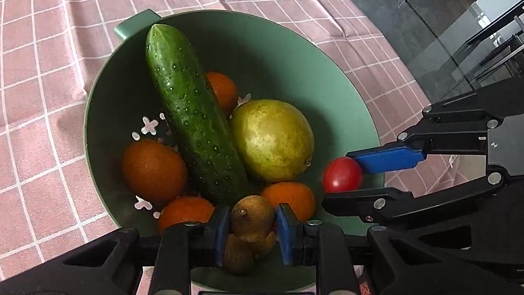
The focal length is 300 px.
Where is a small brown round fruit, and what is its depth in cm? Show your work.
Location: (253, 212)
Endpoints: (252, 195), (252, 241)
Apparent size = 241 − 195 = 46 px
Actual size ≈ 2.4 cm
Depth = focal length × actual size / apparent size = 300 × 2.4 / 46 = 15.7 cm
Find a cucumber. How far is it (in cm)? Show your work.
Location: (197, 122)
Endpoints: (169, 125), (218, 105)
Apparent size = √((218 − 169)² + (125 − 105)²) = 53 px
Actual size ≈ 3.6 cm
Depth = focal length × actual size / apparent size = 300 × 3.6 / 53 = 20.4 cm
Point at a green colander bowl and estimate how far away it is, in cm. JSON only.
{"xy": [268, 61], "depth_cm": 25.1}
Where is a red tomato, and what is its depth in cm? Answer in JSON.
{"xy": [344, 175], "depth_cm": 18.2}
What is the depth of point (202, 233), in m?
0.109
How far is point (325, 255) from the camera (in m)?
0.080
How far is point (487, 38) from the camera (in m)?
2.387
